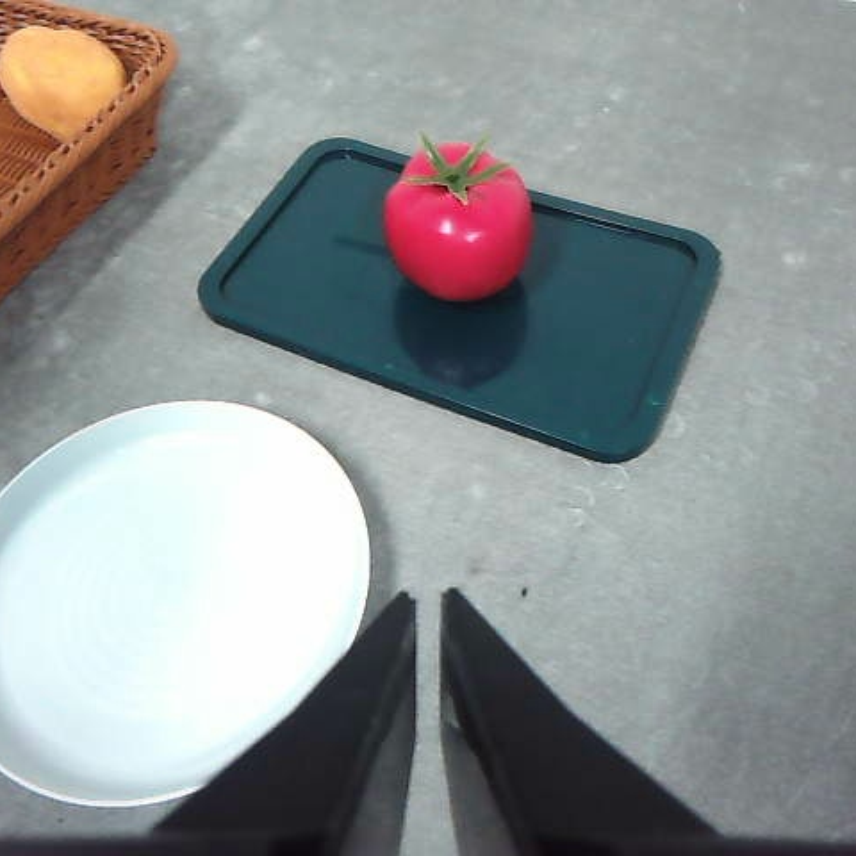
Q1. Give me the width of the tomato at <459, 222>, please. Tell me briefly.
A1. For the tomato at <459, 222>, the width is 7.6 cm.

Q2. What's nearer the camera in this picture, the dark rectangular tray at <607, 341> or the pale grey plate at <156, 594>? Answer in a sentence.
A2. In this photo, of the dark rectangular tray at <607, 341> and the pale grey plate at <156, 594>, the one closer to the camera is the pale grey plate.

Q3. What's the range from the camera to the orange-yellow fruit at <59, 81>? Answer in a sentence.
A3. The camera sees the orange-yellow fruit at <59, 81> at a depth of 48.0 cm.

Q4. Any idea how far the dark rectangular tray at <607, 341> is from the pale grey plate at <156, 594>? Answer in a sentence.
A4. In the real scene, the dark rectangular tray at <607, 341> and the pale grey plate at <156, 594> are separated by 25.8 cm, point to point.

